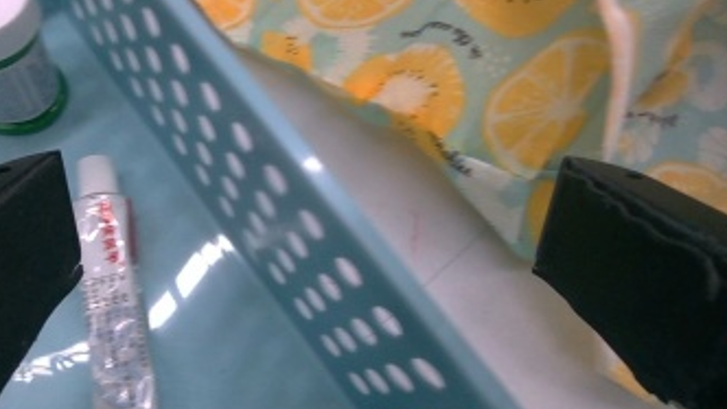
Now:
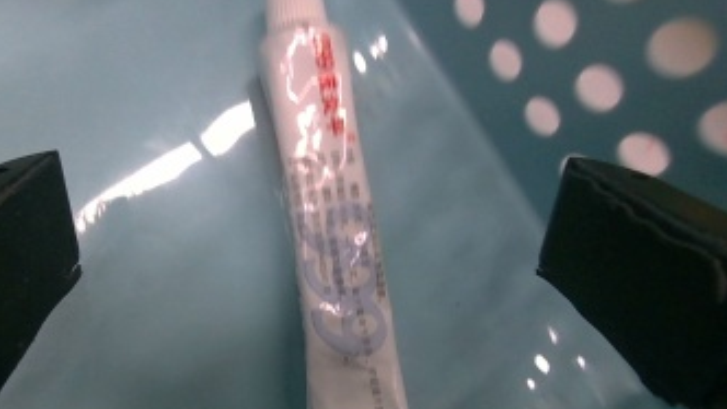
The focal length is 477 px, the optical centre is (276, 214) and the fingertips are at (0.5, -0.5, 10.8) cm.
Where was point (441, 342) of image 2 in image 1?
[212, 400]
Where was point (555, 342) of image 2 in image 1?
[299, 393]
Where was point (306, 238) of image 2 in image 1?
[92, 331]
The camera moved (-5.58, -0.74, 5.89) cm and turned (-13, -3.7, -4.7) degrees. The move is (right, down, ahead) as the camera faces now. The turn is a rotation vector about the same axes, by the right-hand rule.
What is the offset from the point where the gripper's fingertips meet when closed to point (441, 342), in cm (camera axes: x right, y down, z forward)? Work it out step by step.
Match in image 1: (212, 400)
Lens distortion: small
Without the rotation = (212, 400) rotated by (13, 3.7, 4.7) degrees = (236, 279)
Disparity in x = 236 - 441 = -205 px
Pixels from centre = 236 - 276 = -40 px
Depth = (focal length * move right - pixels from centre * move ahead) / disparity = (477 * (-5.58) - (-40) * 5.89) / (-205) = (-2661.66 - (-235.6)) / (-205) = -2426.06 / (-205) = 11.8 cm
Right of the camera = (x - centre x) * depth / focal length = (441 - 276) * 11.8 / 477 = 4.1 cm
Down from the camera = (y - centre y) * depth / focal length = (342 - 214) * 11.8 / 477 = 3.2 cm
From the fingertips = (right, down, depth) - fingertips = (4.1, 3.2, 11.8) - (0.5, -0.5, 10.8) = (3.6, 3.7, 1.0) cm
Would closing now pinch that exact spot? no
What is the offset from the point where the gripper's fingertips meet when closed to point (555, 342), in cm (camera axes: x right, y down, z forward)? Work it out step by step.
Match in image 1: (299, 393)
Lens distortion: small
Without the rotation = (299, 393) rotated by (13, 3.7, 4.7) degrees = (318, 280)
Disparity in x = 318 - 555 = -237 px
Pixels from centre = 318 - 276 = 42 px
Depth = (focal length * move right - pixels from centre * move ahead) / disparity = (477 * (-5.58) - 42 * 5.89) / (-237) = (-2661.66 - 247.38) / (-237) = -2909.04 / (-237) = 12.3 cm
Right of the camera = (x - centre x) * depth / focal length = (555 - 276) * 12.3 / 477 = 7.2 cm
Down from the camera = (y - centre y) * depth / focal length = (342 - 214) * 12.3 / 477 = 3.3 cm
From the fingertips = (right, down, depth) - fingertips = (7.2, 3.3, 12.3) - (0.5, -0.5, 10.8) = (6.7, 3.8, 1.5) cm
Would closing now pinch that exact spot? no
